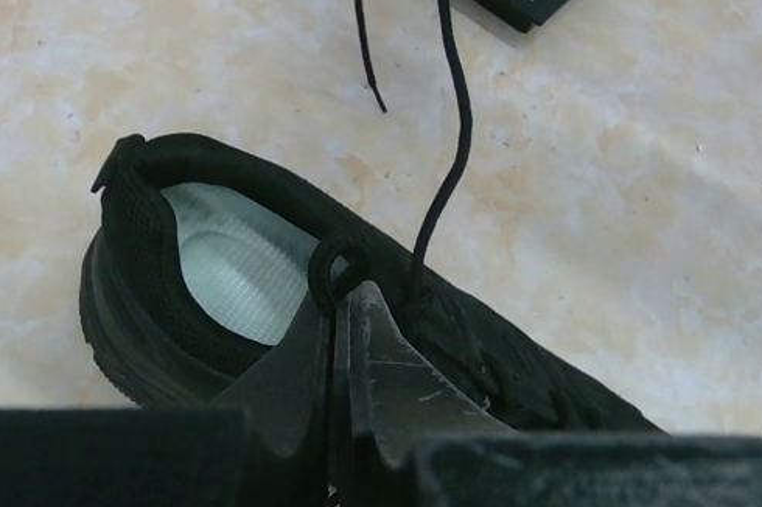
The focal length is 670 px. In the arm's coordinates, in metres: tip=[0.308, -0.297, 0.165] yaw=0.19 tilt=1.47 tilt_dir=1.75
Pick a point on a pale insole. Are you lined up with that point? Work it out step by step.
Pale insole: pixel (235, 266)
Where the gripper would land if lowered straight down: (307, 466)
Gap right in the picture: about -0.030 m
Gap up in the picture: about 0.044 m
Picture right, in the arm's axes = (cos(yaw), sin(yaw)) = (cos(0.19), sin(0.19)) = (0.982, 0.189)
Picture up, in the arm's axes = (-sin(yaw), cos(yaw)) = (-0.189, 0.982)
Move = gap right * picture right + gap up * picture up = -0.030 * (0.982, 0.189) + 0.044 * (-0.189, 0.982) = (-0.038, 0.038) m
Goal = tip + move = (0.308, -0.297) + (-0.038, 0.038) = (0.270, -0.259) m
Length of the move = sqrt((-0.038)^2 + 0.038^2) = 0.054 m
Lined up (within 0.02 m)? 0.054 >= 0.02, so no
